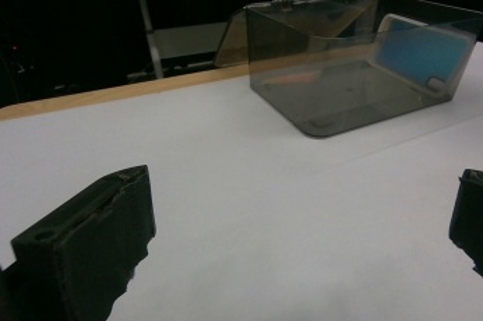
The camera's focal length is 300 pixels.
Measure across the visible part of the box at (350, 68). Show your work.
Real span ≈ 25.2 cm
Edge pixels: (250, 68), (464, 68)
Span in pixels = 464 − 250 = 214 px
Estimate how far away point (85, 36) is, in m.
1.43
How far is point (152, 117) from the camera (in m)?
0.34
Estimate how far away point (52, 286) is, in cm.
5.6
